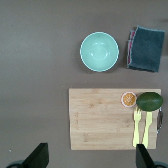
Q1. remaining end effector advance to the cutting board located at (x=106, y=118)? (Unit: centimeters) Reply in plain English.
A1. Something like 38.1 cm.

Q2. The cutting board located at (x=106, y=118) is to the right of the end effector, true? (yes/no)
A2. Yes

